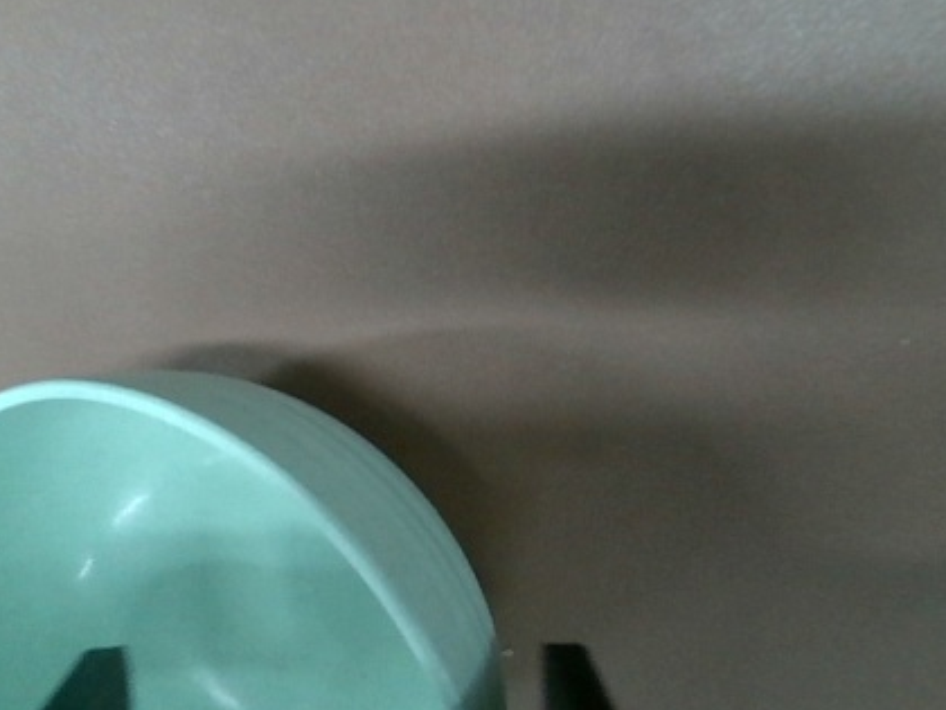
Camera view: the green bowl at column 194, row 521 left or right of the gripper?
Left
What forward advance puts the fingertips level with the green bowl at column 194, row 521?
About 2 in
